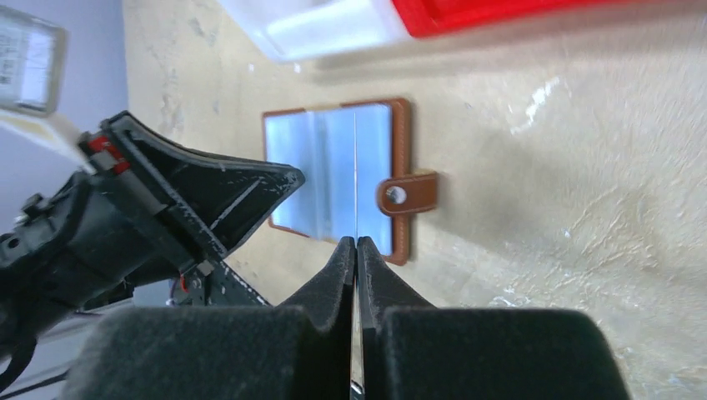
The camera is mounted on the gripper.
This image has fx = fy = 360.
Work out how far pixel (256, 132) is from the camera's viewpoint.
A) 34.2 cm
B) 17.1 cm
A
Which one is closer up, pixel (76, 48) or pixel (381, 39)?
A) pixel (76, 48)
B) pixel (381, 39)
B
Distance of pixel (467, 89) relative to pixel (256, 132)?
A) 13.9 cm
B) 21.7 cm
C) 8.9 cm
B
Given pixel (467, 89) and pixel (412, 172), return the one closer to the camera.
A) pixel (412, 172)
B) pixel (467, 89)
B
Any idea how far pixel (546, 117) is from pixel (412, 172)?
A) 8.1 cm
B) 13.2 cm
A
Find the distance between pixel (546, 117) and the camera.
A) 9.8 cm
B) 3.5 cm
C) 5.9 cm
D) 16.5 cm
D
